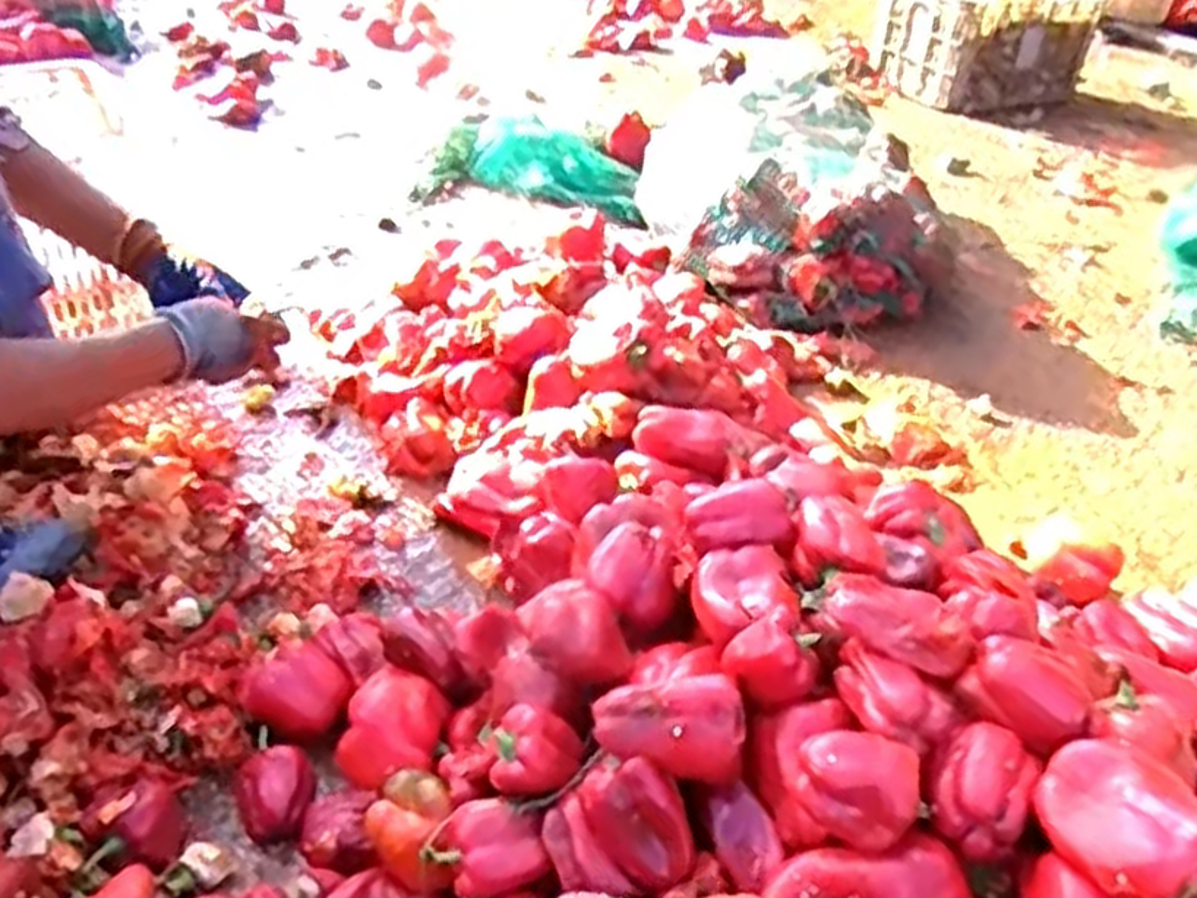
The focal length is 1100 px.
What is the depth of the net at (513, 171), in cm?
134.9
